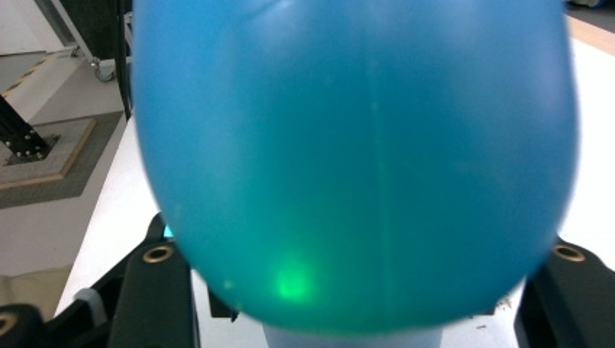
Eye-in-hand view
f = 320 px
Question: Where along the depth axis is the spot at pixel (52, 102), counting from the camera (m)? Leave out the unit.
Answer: 1.96

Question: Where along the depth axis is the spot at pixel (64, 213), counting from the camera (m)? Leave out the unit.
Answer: 1.23

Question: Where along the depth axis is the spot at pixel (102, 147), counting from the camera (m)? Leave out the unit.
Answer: 1.54

